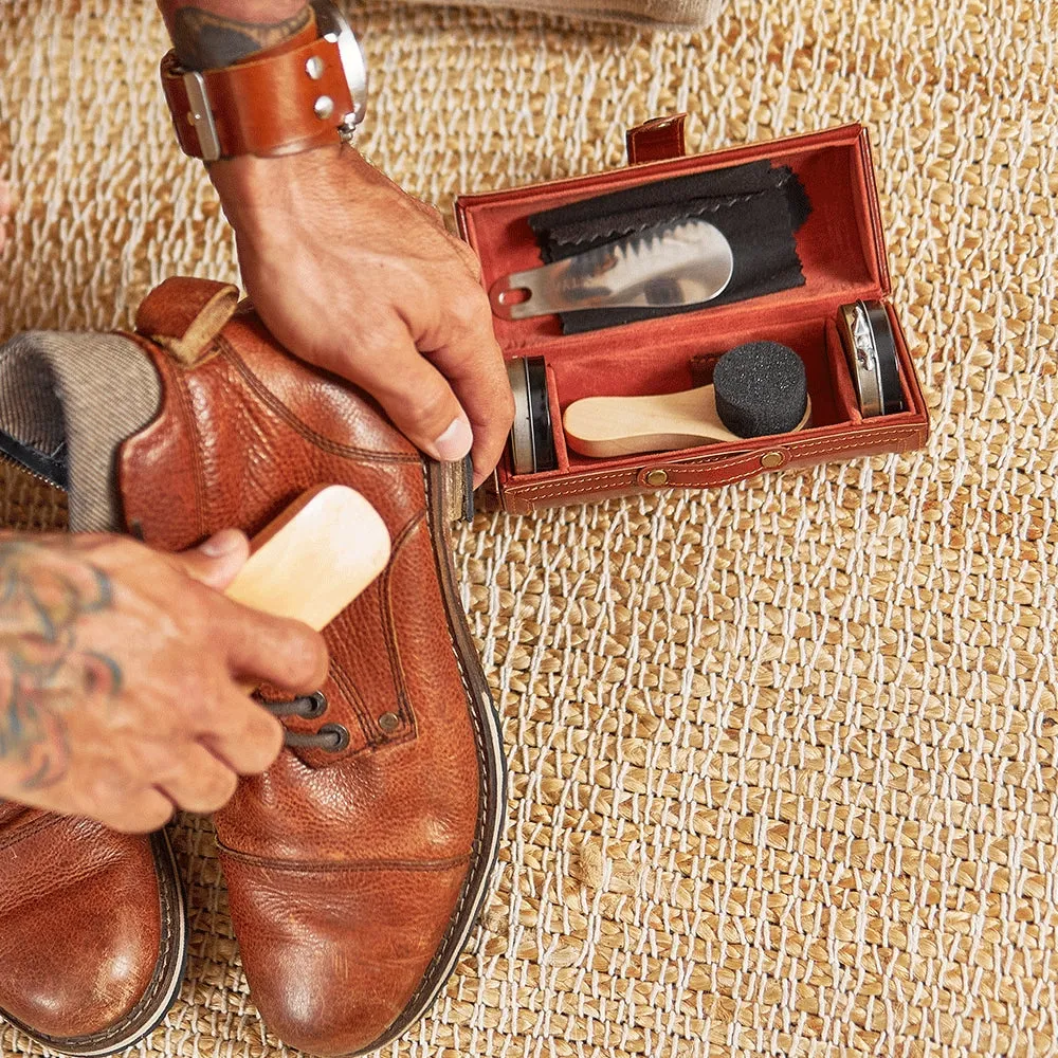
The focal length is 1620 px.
(1) What would you say the width of the shoe shine kit case at (707, 325) is? Give it in inches. A rough figure will do.
Solution: 7 inches
(2) would the black foam applicator at (761, 389) be more than 3 inches across
True or false?
Solution: false
(3) How far away does the case lid at (659, 157) sit from the point where this was shot? Give it in inches. A rough figure will do.
Solution: 31 inches
